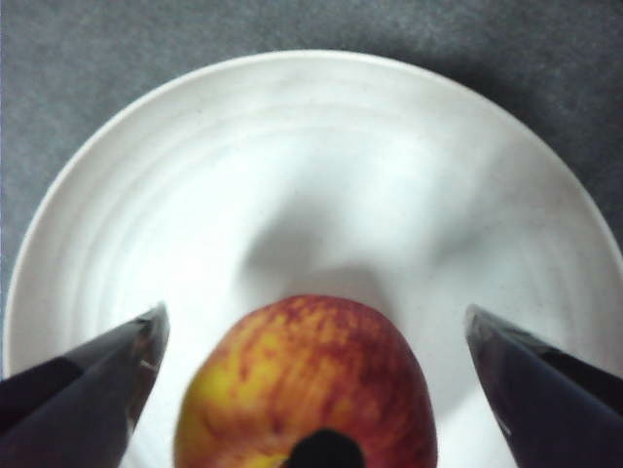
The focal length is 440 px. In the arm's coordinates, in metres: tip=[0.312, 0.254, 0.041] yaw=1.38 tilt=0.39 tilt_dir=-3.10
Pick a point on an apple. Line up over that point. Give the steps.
Apple: at (310, 385)
Going straight down, the gripper lands at: (318, 317)
Gap right in the image ≈ 0.002 m
Gap up in the image ≈ -0.009 m
Image right, in the arm's axes = (cos(yaw), sin(yaw)) = (cos(1.38), sin(1.38)) = (0.190, 0.982)
Image up, in the arm's axes = (-sin(yaw), cos(yaw)) = (-0.982, 0.190)
Move = gap right · image right + gap up · image up = 0.002 · (0.190, 0.982) + (-0.009) · (-0.982, 0.190) = (0.009, 0.000) m
New position = tip + move = (0.312, 0.254) + (0.009, 0.000) = (0.321, 0.254) m
Distance to move = √(0.009² + 0.000²) = 0.009 m
Lined up before moving (within 0.02 m)? 0.009 < 0.02, so yes
